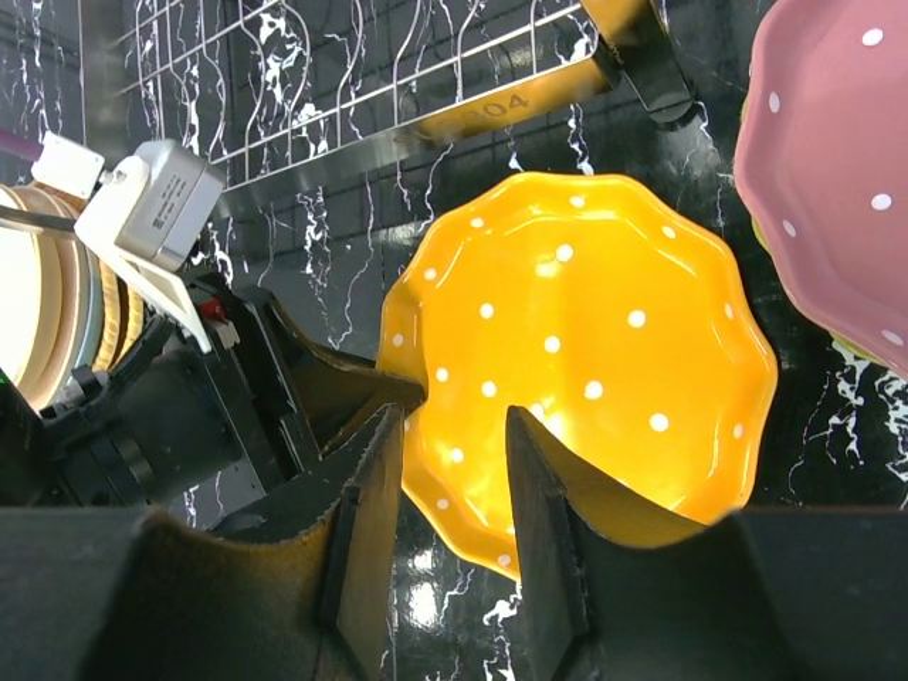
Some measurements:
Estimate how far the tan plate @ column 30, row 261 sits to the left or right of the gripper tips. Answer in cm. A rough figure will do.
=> 33cm left
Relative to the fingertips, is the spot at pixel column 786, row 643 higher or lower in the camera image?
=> lower
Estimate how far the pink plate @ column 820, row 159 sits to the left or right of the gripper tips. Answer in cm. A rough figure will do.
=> 13cm right
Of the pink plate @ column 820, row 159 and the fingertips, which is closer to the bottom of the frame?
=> the fingertips
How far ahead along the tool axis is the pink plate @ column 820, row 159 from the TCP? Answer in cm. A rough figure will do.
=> about 9cm
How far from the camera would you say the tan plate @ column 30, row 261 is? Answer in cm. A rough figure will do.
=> about 42cm
